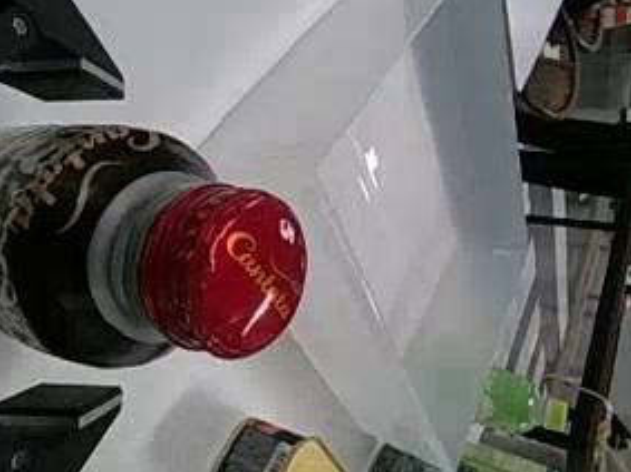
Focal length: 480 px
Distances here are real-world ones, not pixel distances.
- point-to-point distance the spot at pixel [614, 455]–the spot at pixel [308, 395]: 1478 millimeters
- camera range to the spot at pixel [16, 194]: 108 millimeters
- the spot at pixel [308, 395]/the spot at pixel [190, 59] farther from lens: The spot at pixel [308, 395]
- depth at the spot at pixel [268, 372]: 325 millimeters
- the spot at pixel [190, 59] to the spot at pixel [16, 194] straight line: 164 millimeters
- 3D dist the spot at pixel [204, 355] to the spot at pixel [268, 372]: 63 millimeters
